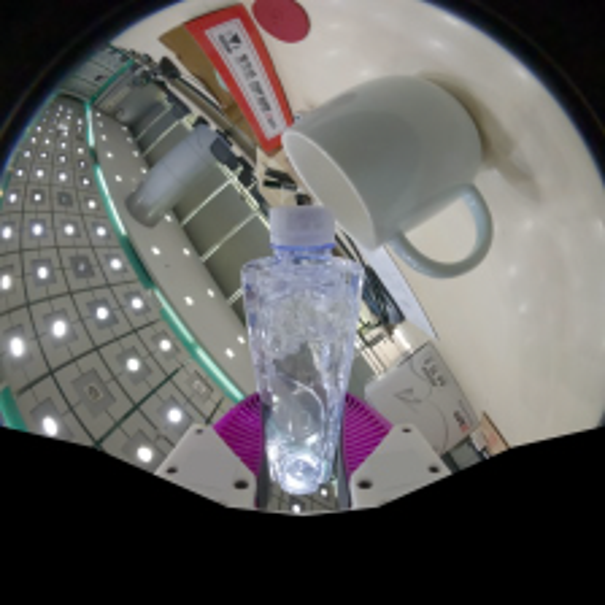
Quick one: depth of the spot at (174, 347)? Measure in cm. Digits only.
297.2
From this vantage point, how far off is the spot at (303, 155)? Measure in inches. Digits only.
4.6
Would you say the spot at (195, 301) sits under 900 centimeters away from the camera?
Yes.
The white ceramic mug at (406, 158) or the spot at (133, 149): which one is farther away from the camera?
spot at (133, 149)
